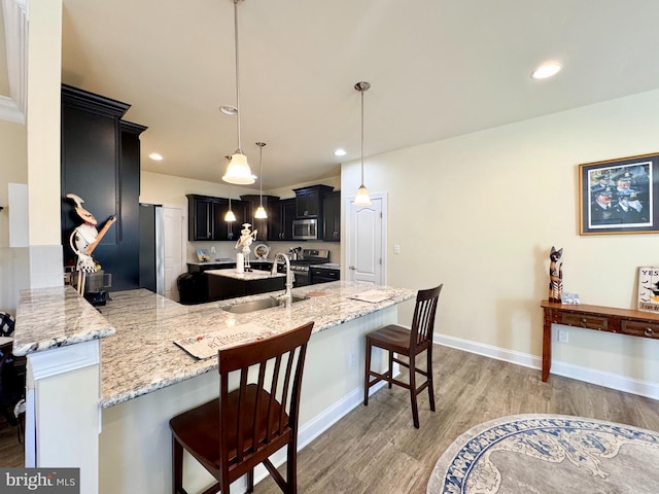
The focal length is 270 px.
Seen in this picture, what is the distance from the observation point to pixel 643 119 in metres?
2.41

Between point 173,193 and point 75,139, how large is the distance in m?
3.98

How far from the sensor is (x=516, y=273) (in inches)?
120

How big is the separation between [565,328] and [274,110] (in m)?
3.70

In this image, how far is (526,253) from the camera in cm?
298

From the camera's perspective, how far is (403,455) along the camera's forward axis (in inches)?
69.7

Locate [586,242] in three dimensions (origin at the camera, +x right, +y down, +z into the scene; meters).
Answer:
(2.53, -0.05, 2.68)

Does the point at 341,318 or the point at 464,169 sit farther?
the point at 464,169

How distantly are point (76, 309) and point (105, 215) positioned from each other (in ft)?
4.51

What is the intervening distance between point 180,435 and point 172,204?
5.42 m

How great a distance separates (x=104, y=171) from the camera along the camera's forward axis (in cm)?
203

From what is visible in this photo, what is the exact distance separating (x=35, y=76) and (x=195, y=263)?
468 cm

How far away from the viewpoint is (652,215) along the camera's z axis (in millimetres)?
2385

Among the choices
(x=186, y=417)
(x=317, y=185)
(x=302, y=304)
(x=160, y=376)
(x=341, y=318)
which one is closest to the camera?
(x=160, y=376)

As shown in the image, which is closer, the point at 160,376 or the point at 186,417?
the point at 160,376

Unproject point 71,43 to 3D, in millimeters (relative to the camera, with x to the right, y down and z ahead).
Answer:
(-1708, -1347, 1800)

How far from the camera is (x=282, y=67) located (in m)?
2.06

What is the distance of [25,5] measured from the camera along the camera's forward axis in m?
1.38

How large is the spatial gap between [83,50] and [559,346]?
480 centimetres

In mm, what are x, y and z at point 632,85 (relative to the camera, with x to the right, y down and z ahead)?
(2556, -1358, 2291)

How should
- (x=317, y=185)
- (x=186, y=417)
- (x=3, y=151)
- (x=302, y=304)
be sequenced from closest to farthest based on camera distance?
(x=186, y=417), (x=302, y=304), (x=3, y=151), (x=317, y=185)

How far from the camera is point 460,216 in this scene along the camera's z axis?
3.43 meters

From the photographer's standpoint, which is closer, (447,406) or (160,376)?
(160,376)
